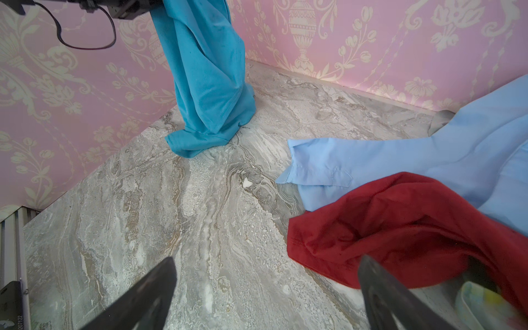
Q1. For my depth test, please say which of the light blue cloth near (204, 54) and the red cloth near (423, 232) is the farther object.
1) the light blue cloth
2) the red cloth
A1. 1

